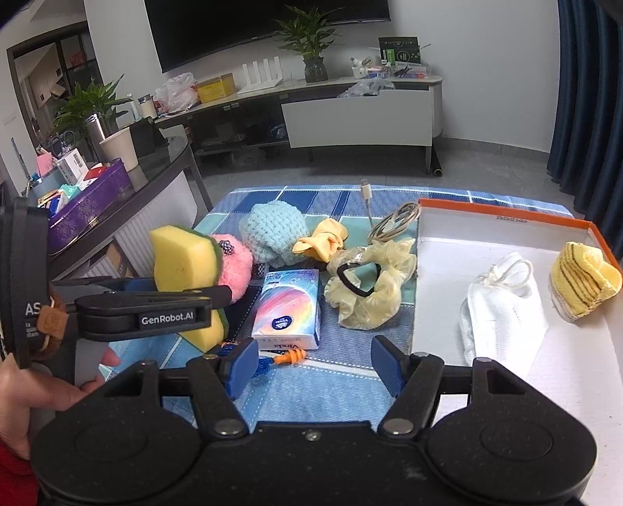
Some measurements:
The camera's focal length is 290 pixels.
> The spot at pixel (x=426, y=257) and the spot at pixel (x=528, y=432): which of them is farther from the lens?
Looks like the spot at pixel (x=426, y=257).
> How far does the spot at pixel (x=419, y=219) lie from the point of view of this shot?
Looks like 26.6 centimetres.
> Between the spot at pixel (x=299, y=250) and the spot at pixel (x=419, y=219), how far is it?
They're about 12.2 centimetres apart.
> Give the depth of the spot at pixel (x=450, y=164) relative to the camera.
Around 116.1 centimetres.
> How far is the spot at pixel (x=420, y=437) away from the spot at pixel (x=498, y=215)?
It's about 25.9 centimetres.
